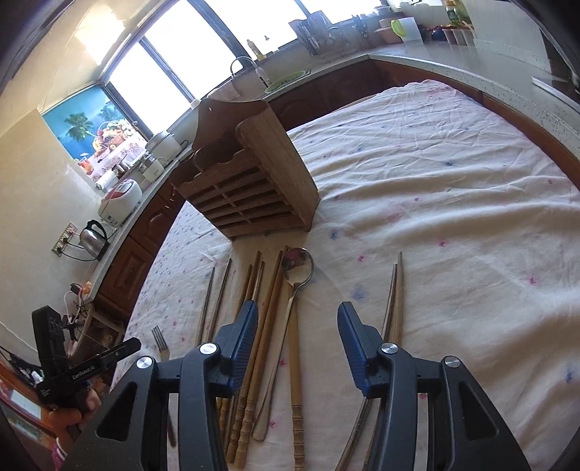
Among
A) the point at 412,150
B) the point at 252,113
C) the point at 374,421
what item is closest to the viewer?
the point at 374,421

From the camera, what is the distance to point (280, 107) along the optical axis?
111.1 centimetres

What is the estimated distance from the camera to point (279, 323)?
19.9cm

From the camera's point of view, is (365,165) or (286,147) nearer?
(286,147)

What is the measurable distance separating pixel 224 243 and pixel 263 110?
211mm

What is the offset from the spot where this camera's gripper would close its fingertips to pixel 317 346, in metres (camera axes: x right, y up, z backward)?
(0.017, -0.042, -0.038)

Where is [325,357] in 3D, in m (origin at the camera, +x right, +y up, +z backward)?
(0.024, -0.084, -0.158)

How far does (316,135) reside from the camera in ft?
1.380

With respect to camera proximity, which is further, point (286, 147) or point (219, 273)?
point (219, 273)

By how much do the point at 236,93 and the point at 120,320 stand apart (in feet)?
5.933

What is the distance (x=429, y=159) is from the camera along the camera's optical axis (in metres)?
0.222

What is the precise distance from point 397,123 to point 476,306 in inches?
12.51

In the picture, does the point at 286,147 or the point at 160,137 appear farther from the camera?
the point at 160,137

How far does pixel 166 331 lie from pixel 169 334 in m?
0.011

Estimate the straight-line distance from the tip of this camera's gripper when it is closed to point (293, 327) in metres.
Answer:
0.066

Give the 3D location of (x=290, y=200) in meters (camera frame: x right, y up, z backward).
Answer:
(-0.004, 0.050, -0.230)

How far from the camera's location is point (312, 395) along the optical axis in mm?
142

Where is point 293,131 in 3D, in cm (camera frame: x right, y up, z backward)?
(-0.4, 28.7, -49.6)

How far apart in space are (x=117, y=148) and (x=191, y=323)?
2.278m

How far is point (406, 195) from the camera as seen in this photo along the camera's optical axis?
0.692 ft

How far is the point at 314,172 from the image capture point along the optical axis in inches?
12.93

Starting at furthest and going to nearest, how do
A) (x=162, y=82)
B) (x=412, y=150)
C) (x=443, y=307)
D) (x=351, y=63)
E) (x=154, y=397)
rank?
(x=162, y=82) > (x=351, y=63) > (x=412, y=150) > (x=443, y=307) > (x=154, y=397)

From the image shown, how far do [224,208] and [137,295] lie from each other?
1032 mm

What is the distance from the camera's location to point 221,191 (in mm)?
241

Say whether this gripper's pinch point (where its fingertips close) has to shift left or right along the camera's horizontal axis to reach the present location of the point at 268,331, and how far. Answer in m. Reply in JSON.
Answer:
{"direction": "left", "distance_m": 0.025}

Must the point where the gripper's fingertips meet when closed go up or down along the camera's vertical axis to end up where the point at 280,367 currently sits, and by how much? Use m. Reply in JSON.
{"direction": "down", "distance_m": 0.064}

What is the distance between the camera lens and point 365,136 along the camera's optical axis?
0.327m
